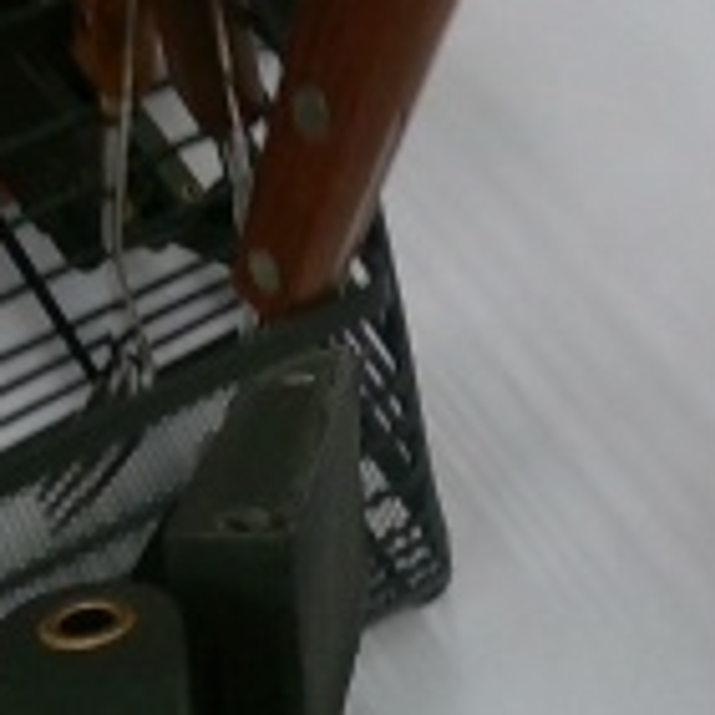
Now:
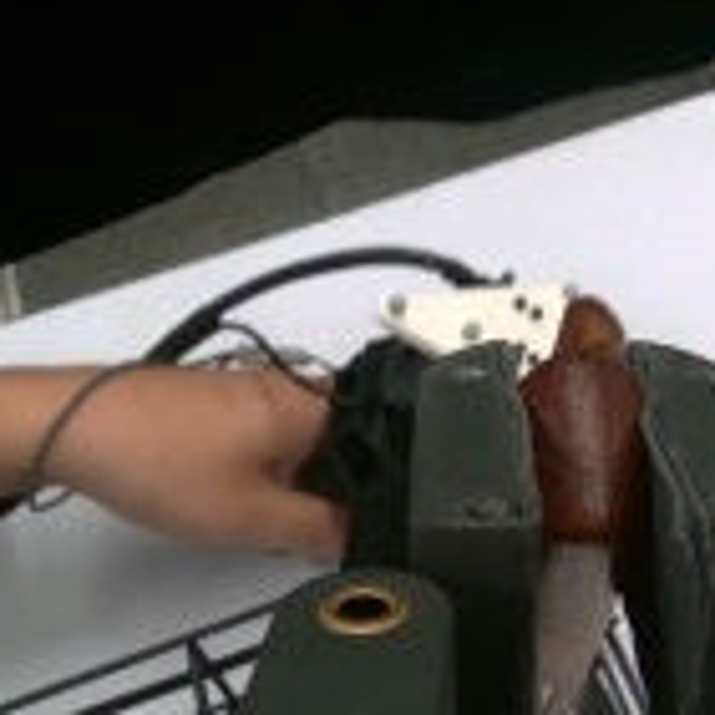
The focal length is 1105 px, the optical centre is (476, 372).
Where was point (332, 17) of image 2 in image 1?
out of view
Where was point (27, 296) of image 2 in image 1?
out of view
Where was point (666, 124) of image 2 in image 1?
out of view
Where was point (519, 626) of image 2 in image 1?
on the gripper
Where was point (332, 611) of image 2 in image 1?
on the gripper
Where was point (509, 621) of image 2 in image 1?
on the gripper
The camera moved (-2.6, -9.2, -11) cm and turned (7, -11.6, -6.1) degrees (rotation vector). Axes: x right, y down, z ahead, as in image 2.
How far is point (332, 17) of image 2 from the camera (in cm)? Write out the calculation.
Match in image 1: out of view, so can't triangulate
Depth by eye: about 126.7 cm
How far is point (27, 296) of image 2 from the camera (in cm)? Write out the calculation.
Match in image 1: out of view, so can't triangulate
Depth by eye: about 148.8 cm
